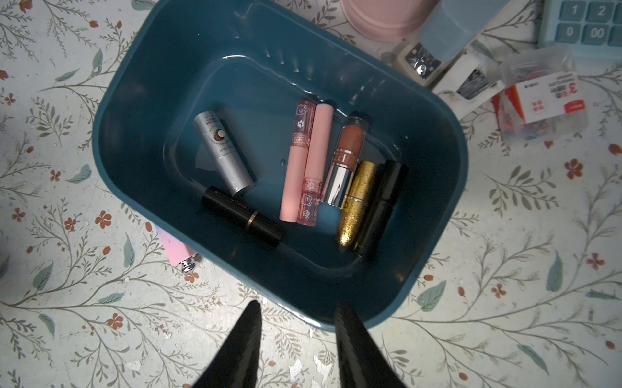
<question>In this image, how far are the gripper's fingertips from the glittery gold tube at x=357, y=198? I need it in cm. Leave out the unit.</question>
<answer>11.6</answer>
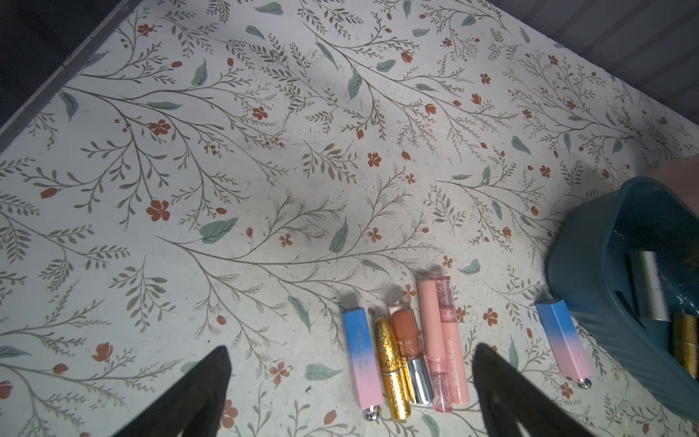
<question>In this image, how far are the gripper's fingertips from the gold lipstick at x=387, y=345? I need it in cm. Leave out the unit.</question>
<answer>12.9</answer>
